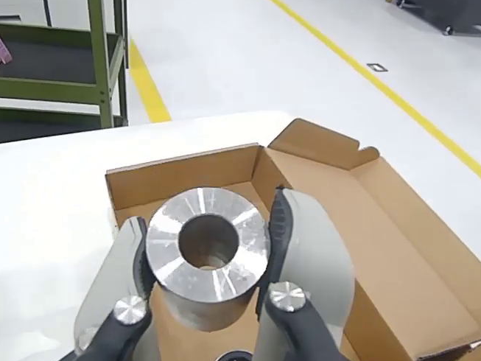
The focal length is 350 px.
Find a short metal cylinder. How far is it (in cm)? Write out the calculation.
Position in the image: (211, 291)
Edge pixels: (157, 280), (267, 232)
Apparent size = sqrt((267 - 157)^2 + (280 - 232)^2) = 120 px
Physical size ≈ 3.7 cm
Distance = focal length * physical size / apparent size = 350 * 3.7 / 120 = 10.8 cm
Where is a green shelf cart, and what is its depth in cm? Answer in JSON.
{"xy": [57, 64], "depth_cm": 102.9}
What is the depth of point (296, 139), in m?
0.488
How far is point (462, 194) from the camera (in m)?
1.445
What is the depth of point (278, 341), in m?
0.087
